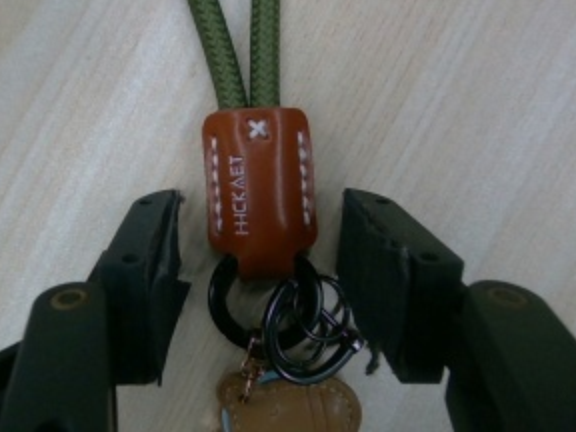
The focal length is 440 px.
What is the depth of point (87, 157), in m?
0.108
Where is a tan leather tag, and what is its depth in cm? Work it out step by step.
Pixel: (293, 407)
Edge pixels: (219, 402), (359, 402)
Size in the image = 359 - 219 = 140 px
Actual size ~ 3.4 cm
Distance = focal length * actual size / size in the image = 440 * 3.4 / 140 = 10.7 cm
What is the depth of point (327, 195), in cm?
10.8
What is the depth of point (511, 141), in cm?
10.7
